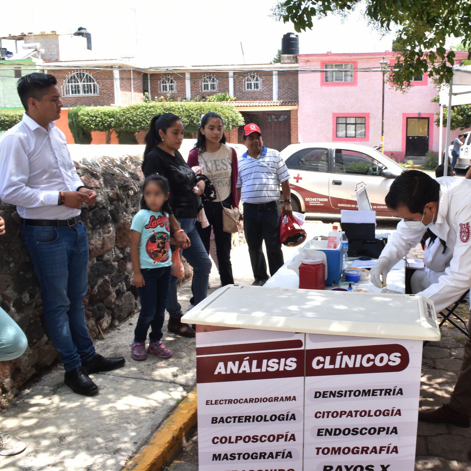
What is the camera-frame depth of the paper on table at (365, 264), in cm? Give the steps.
Edge pixels: (352, 263), (375, 264)
Actual span across the line of sight: about 18.1 cm
Span in the image = sqrt((375 - 352)^2 + (264 - 263)^2) = 23 px
Focal length: about 520 px
Distance from the camera = focal length * actual span / span in the image = 520 * 18.1 / 23 = 409.2 cm
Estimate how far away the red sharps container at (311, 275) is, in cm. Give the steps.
Edge pixels: (311, 258), (311, 289)
Actual span across the line of sight: about 18.6 cm
Span in the image = 289 - 258 = 31 px
Distance from the camera = focal length * actual span / span in the image = 520 * 18.6 / 31 = 312.0 cm
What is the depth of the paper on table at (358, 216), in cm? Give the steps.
Edge pixels: (340, 216), (375, 216)
Actual span across the line of sight: about 29.3 cm
Span in the image = 375 - 340 = 35 px
Distance from the camera = focal length * actual span / span in the image = 520 * 29.3 / 35 = 435.3 cm
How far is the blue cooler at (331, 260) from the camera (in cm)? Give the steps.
Edge pixels: (326, 240), (326, 285)
Actual span across the line of sight: about 29.4 cm
Span in the image = 285 - 240 = 45 px
Distance from the camera = focal length * actual span / span in the image = 520 * 29.4 / 45 = 339.7 cm
